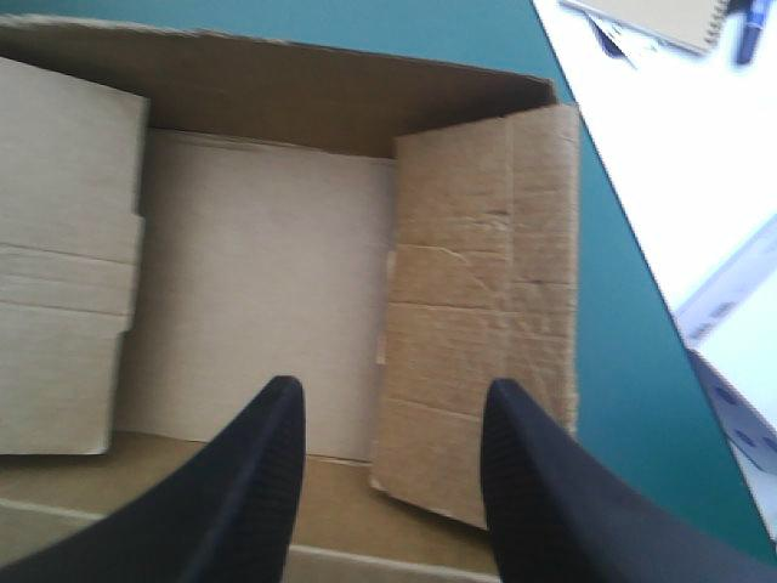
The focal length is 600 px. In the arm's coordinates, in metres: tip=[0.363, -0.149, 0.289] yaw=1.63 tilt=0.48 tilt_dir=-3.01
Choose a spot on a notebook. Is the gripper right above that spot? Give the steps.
Notebook: at (662, 18)
Going straight down, the gripper lands at: (400, 372)
Offset right in the image ~ 0.181 m
Offset up in the image ~ 0.244 m
Image right, in the arm's axes = (cos(yaw), sin(yaw)) = (cos(1.63), sin(1.63)) = (-0.059, 0.998)
Image up, in the arm's axes = (-sin(yaw), cos(yaw)) = (-0.998, -0.059)
Move = offset right * image right + offset up * image up = 0.181 * (-0.059, 0.998) + 0.244 * (-0.998, -0.059) = (-0.254, 0.166) m
Target = tip + move = (0.363, -0.149) + (-0.254, 0.166) = (0.109, 0.017) m
Distance to move = sqrt((-0.254)**2 + 0.166**2) = 0.303 m
Lined up (within 0.02 m)? 0.303 >= 0.02, so no
